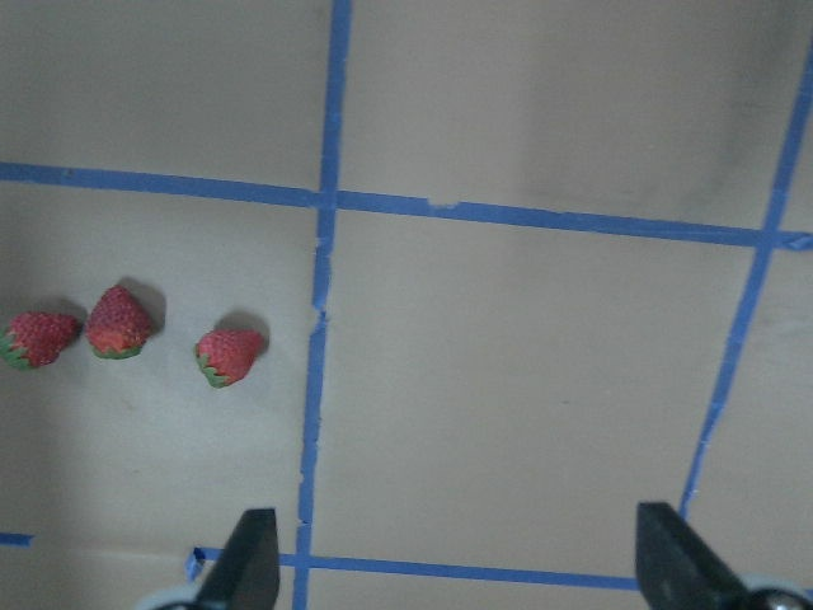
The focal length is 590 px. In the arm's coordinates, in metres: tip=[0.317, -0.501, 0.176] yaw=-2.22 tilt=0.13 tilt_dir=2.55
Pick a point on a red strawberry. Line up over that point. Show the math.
Red strawberry: at (34, 337)
Going straight down, the gripper lands at: (429, 333)
Error right in the picture ≈ -0.211 m
Error up in the picture ≈ 0.010 m
Picture right, in the arm's axes = (cos(yaw), sin(yaw)) = (cos(-2.22), sin(-2.22)) = (-0.605, -0.797)
Picture up, in the arm's axes = (-sin(yaw), cos(yaw)) = (0.797, -0.605)
Move = error right · picture right + error up · picture up = -0.211 · (-0.605, -0.797) + 0.010 · (0.797, -0.605) = (0.136, 0.162) m
Goal = tip + move = (0.317, -0.501) + (0.136, 0.162) = (0.453, -0.339) m
Length of the move = √(0.136² + 0.162²) = 0.212 m
Lined up already (within 0.02 m)? 0.212 ≥ 0.02, so no
